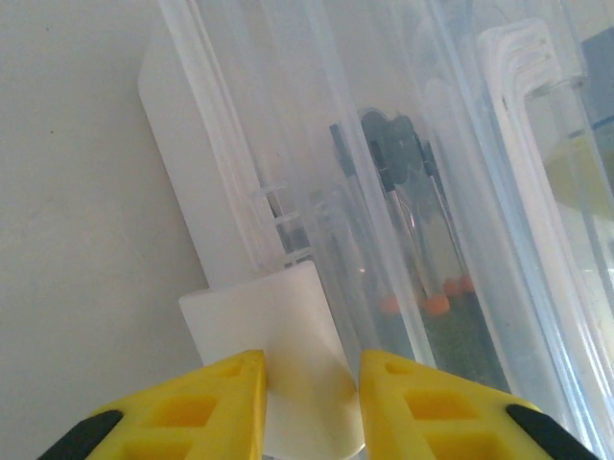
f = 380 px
farther from camera: pixel (130, 406) than pixel (370, 353)? Answer: no
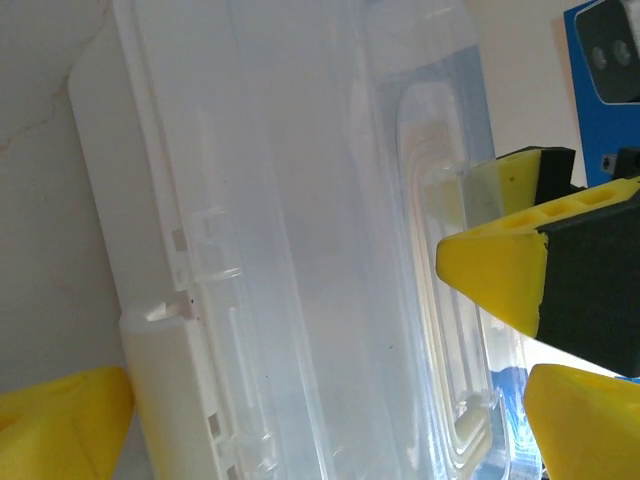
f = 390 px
farther from camera: pixel (622, 76) than pixel (67, 394)? Answer: yes
